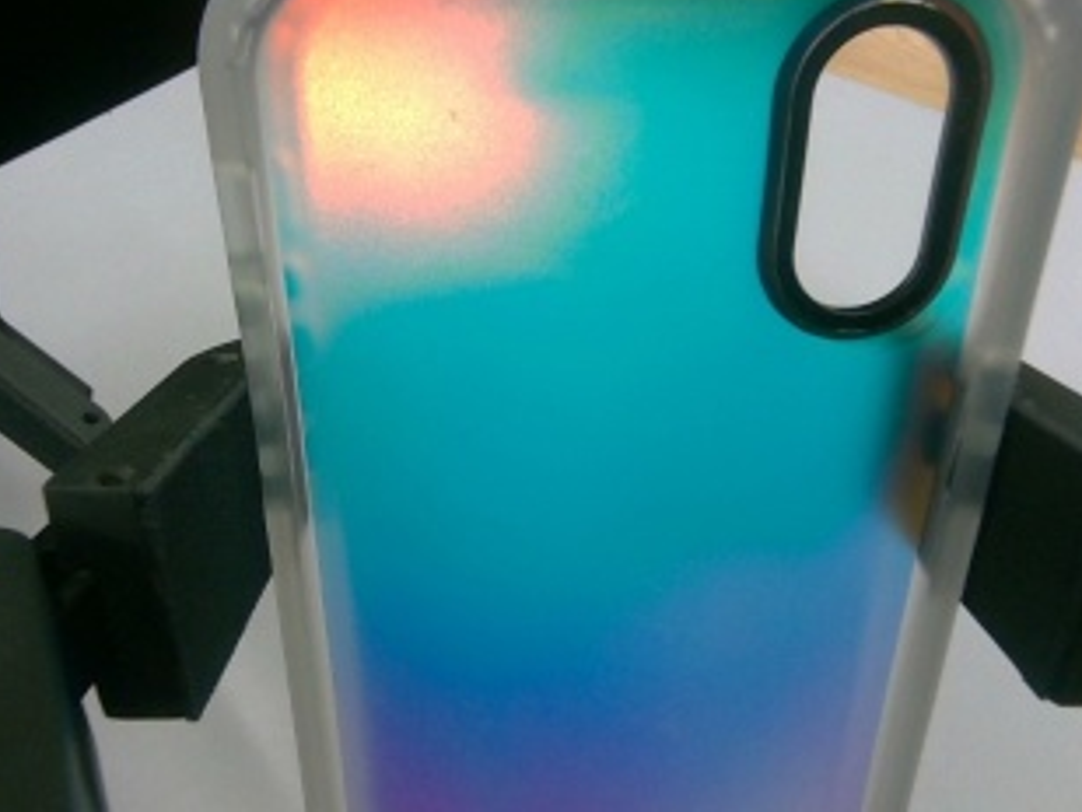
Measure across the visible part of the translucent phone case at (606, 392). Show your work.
True size: about 7.5 cm
Opposite edges: (250, 392), (1010, 392)
Size in the image = 1010 - 250 = 760 px
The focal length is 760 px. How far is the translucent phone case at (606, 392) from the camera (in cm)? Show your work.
Depth = focal length * true size / size in the image = 760 * 7.5 / 760 = 7.5 cm
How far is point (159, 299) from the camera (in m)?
0.33
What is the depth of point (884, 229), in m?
0.30
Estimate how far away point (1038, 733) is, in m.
0.18
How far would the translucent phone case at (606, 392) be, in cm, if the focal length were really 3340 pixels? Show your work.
Depth = focal length * true size / size in the image = 3340 * 7.5 / 760 = 33.0 cm
